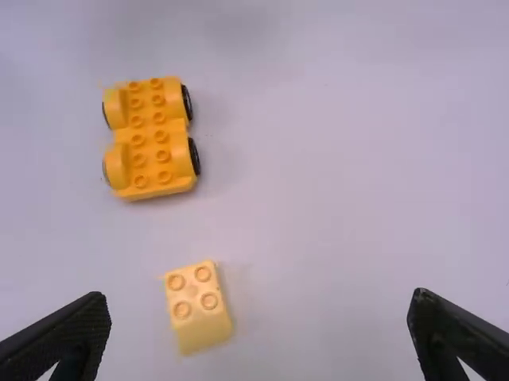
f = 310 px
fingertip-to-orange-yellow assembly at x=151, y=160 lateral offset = 7.2 centimeters left
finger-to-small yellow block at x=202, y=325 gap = 9.0 centimeters
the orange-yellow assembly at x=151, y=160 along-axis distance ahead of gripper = 13.0 centimeters
